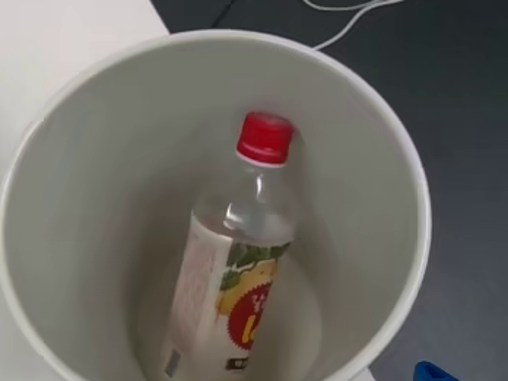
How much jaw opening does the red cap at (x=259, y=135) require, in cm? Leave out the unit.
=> 2.9
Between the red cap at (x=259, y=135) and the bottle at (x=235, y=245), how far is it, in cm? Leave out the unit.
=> 6.8
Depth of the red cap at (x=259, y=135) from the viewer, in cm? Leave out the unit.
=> 34.2
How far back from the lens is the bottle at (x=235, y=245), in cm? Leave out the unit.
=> 34.9
